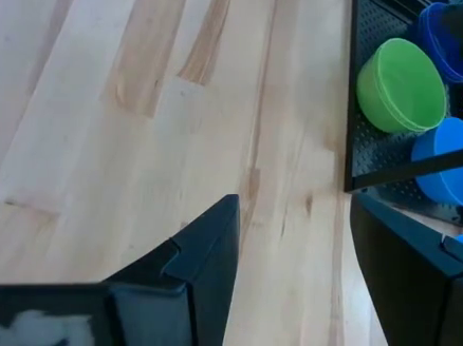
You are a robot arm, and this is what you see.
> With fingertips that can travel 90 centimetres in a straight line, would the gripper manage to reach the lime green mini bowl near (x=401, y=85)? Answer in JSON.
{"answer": true}
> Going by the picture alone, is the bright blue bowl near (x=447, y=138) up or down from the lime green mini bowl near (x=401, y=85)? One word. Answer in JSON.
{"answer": "down"}
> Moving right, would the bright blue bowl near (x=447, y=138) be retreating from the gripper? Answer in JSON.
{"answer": true}
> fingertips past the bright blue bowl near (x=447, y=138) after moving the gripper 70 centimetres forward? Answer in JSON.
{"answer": true}
